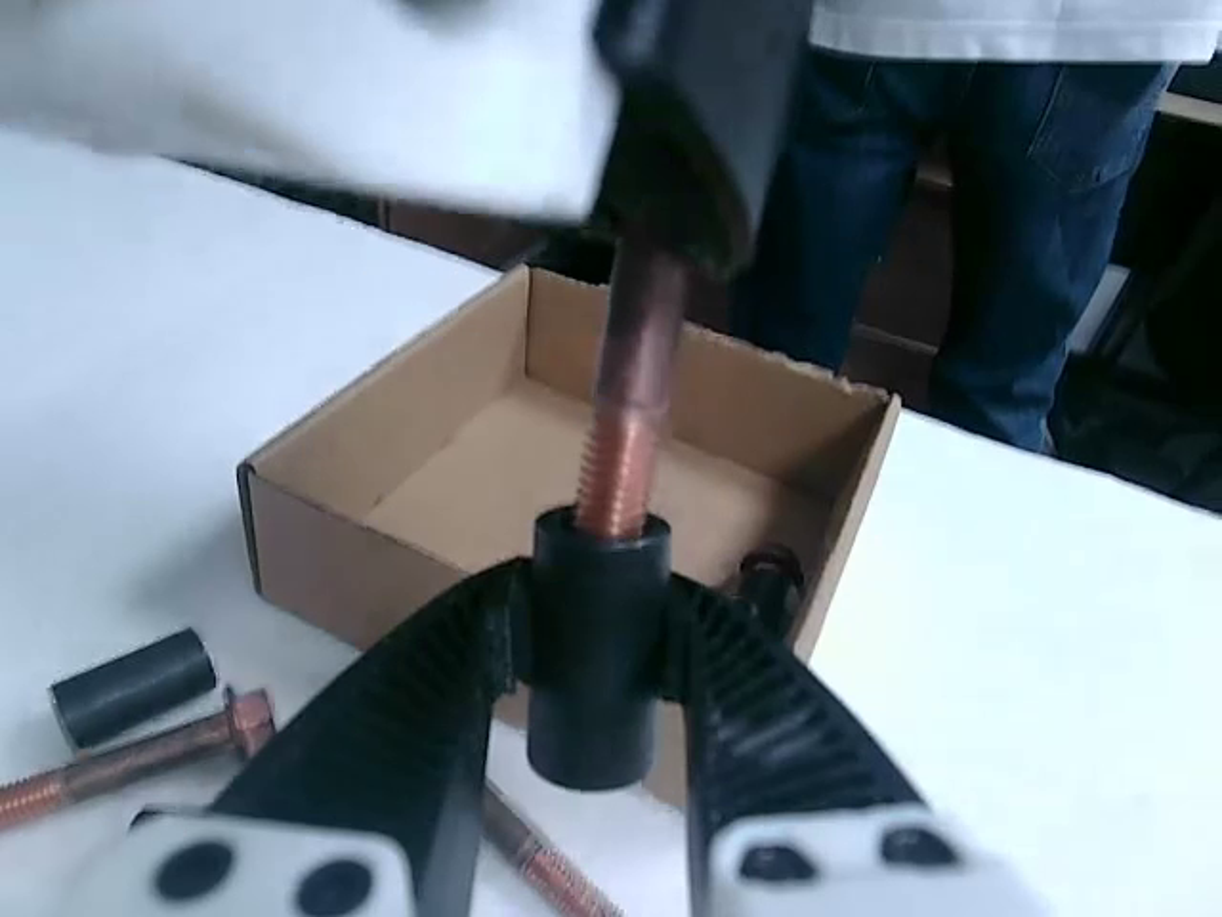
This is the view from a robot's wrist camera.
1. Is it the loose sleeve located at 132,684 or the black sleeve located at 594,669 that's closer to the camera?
The black sleeve.
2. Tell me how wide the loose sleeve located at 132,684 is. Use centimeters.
Approximately 1.8 cm.
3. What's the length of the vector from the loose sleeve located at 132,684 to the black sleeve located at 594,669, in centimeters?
Approximately 15.8 cm.
